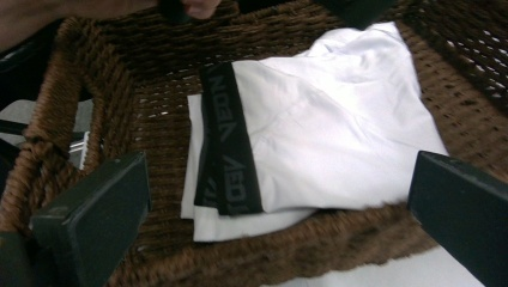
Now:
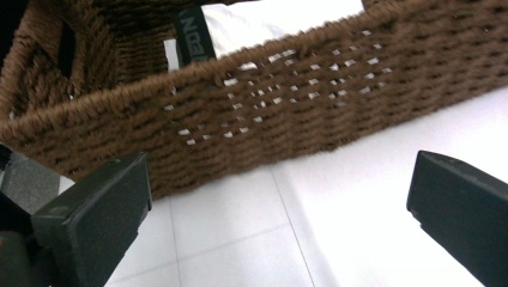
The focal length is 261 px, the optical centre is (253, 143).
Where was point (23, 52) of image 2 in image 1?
[30, 163]
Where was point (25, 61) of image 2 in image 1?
[32, 174]
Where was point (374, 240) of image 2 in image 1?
out of view
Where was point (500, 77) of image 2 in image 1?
out of view
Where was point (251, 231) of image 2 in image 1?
out of view
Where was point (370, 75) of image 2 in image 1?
hidden
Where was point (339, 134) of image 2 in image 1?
[392, 255]
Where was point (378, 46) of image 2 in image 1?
hidden
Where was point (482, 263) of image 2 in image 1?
on the gripper
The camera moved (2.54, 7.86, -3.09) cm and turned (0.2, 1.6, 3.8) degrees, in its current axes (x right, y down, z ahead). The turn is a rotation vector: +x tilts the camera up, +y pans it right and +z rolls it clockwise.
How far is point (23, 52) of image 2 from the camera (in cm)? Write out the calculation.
In image 1: (30, 163)
Lens distortion: small
With the camera's turn undone = (30, 163) rotated by (-0.2, -1.6, -3.8) degrees = (19, 180)
Disparity in y = 180 - 52 = 128 px
Pixels from centre = 180 - 143 = 37 px
Depth = (focal length · move down - pixels from centre · move ahead) / disparity = (261 · 7.86 - 37 · (-3.09)) / 128 = (2051.46 - (-114.33)) / 128 = 2165.79 / 128 = 16.9 cm
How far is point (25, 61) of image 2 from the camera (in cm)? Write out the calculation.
In image 1: (32, 174)
Lens distortion: small
With the camera's turn undone = (32, 174) rotated by (-0.2, -1.6, -3.8) degrees = (22, 191)
Disparity in y = 191 - 61 = 130 px
Pixels from centre = 191 - 143 = 48 px
Depth = (focal length · move down - pixels from centre · move ahead) / disparity = (261 · 7.86 - 48 · (-3.09)) / 130 = (2051.46 - (-148.32)) / 130 = 2199.78 / 130 = 16.9 cm
